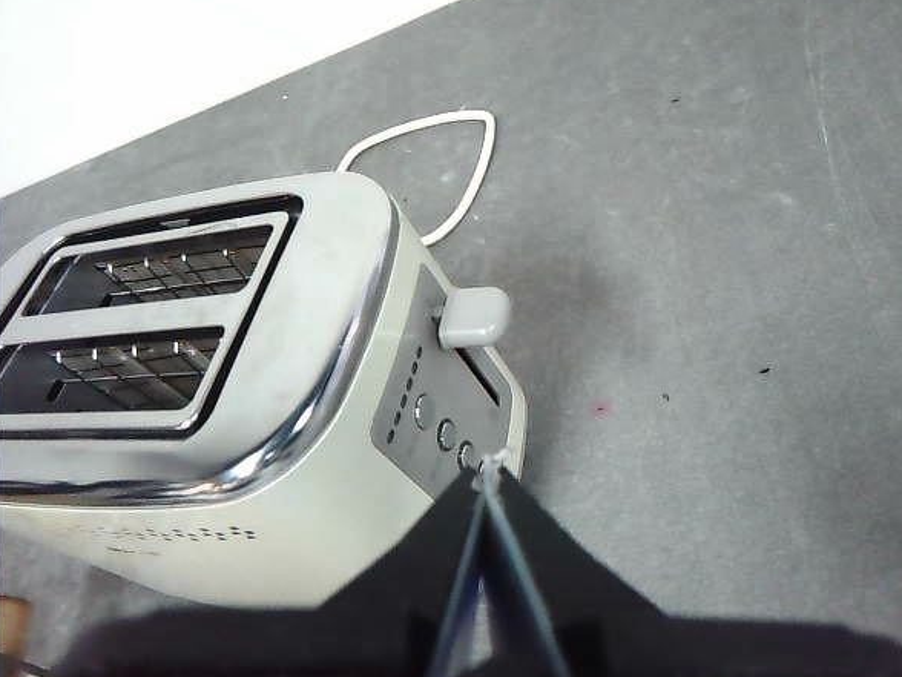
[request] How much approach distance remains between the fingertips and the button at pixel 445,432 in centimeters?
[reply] 14.6 cm ahead.
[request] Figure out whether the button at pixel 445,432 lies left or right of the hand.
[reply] Going by the photo, left.
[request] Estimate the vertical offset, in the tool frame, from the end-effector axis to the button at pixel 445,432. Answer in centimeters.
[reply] In the gripper frame, the vertical correction needed to align with the button at pixel 445,432 is 6.9 cm down.
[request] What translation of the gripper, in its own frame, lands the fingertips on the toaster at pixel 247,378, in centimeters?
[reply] You'd move 8.8 cm to the left, 2.8 cm down and 11.0 cm forward.
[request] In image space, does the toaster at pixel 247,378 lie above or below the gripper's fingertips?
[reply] In the picture, the toaster at pixel 247,378 is above the gripper's fingertips.
